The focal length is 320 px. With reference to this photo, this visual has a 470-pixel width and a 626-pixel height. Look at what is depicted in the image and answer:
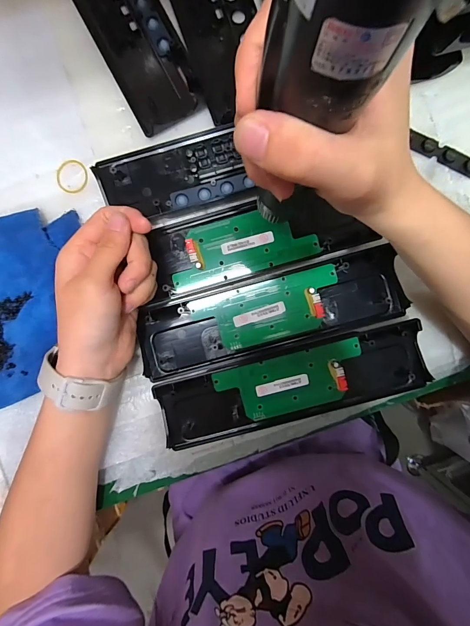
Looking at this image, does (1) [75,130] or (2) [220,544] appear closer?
(2) [220,544]

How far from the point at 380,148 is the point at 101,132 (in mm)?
278

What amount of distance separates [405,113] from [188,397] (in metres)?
0.264

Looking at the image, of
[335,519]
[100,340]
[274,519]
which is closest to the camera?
[100,340]

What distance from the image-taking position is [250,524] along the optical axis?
274mm

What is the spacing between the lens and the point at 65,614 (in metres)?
0.248

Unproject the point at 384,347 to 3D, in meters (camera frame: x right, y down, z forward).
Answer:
(0.140, 0.033, 0.306)

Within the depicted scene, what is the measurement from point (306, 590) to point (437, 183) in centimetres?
35.2

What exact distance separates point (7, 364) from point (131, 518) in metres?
1.070

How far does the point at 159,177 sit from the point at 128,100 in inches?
2.97

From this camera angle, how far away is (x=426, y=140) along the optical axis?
300 millimetres

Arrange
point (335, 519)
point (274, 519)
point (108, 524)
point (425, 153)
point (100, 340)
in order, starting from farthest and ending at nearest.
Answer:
point (108, 524), point (425, 153), point (274, 519), point (335, 519), point (100, 340)

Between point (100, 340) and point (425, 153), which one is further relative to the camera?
point (425, 153)

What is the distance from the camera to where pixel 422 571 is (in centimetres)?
19.8

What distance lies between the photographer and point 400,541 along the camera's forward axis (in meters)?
0.213

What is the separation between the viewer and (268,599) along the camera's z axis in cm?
21.8

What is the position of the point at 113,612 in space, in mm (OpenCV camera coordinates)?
(-96, 236, 256)

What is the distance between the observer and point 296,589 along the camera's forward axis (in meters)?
0.219

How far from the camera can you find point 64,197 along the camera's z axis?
31.2 centimetres

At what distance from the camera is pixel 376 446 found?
0.417 metres

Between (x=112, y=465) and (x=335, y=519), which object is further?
(x=112, y=465)

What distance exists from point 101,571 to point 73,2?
1.392 meters

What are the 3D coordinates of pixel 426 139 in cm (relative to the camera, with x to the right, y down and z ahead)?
(17.6, -16.0, 29.9)
